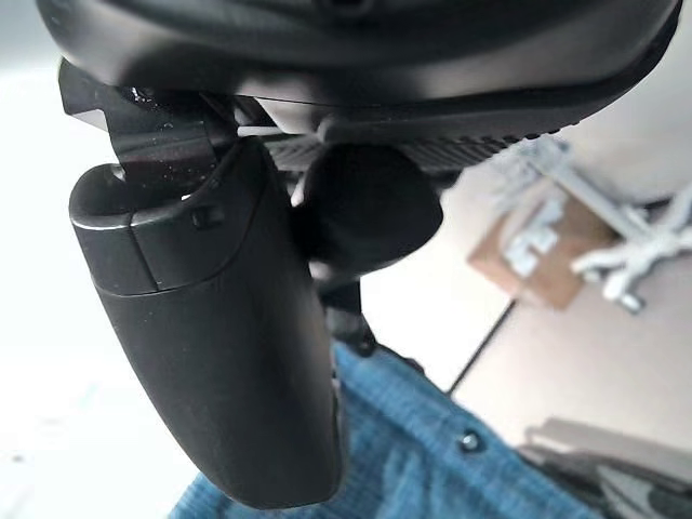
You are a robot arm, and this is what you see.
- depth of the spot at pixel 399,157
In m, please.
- 0.071 m from the camera.
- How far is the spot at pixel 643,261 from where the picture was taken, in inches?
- I'd say 41.2 in.
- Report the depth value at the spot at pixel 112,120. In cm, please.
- The spot at pixel 112,120 sits about 5.6 cm away.
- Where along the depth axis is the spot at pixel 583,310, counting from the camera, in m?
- Its depth is about 1.171 m.
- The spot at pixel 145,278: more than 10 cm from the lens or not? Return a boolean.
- false
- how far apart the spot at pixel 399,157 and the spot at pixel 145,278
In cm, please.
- The distance is about 5.5 cm.
